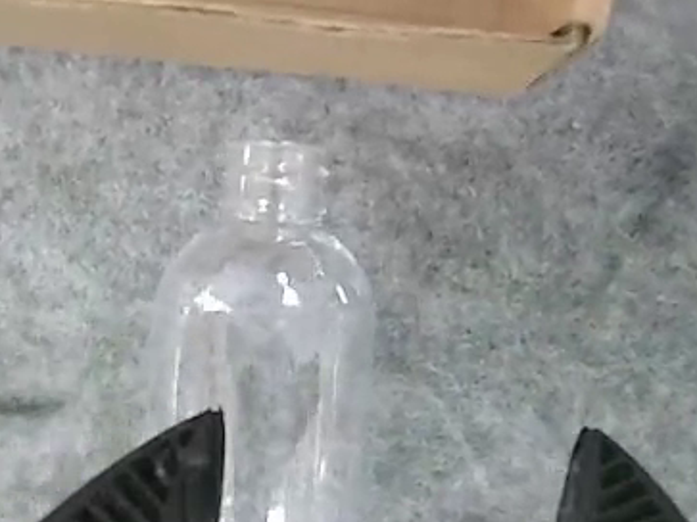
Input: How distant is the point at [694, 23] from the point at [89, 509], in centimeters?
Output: Approximately 14.7 centimetres
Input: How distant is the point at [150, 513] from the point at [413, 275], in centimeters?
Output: Approximately 8.7 centimetres
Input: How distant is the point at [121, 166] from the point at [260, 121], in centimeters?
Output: Approximately 3.1 centimetres
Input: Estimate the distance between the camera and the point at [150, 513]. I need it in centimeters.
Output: Approximately 10.7 centimetres
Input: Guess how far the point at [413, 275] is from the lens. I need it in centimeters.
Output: Approximately 18.0 centimetres
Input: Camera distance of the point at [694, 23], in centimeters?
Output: Approximately 17.8 centimetres
